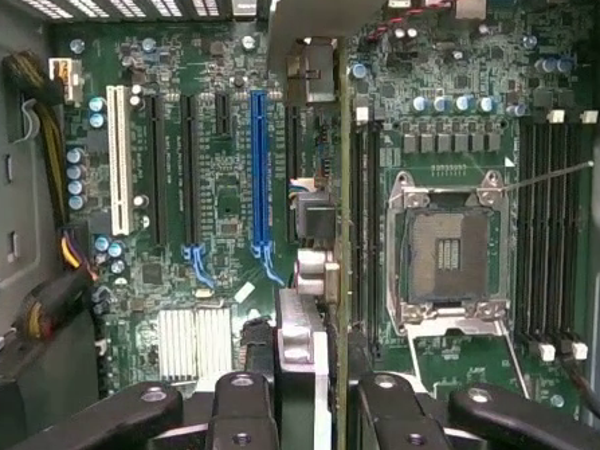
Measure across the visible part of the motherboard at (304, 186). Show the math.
Real size ≈ 31.7 cm
Edge pixels: (68, 178), (587, 197)
Apparent size = √((587 − 68)² + (197 − 178)²) = 519 px
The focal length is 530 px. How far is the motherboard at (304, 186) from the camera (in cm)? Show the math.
Distance = focal length × real size ÷ apparent size = 530 × 31.7 ÷ 519 = 32.4 cm
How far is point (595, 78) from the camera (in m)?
0.322
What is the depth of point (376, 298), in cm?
32.6
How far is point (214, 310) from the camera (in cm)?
32.0
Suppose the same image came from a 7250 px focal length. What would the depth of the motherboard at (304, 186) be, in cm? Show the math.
Distance = focal length × real size ÷ apparent size = 7250 × 31.7 ÷ 519 = 442.8 cm
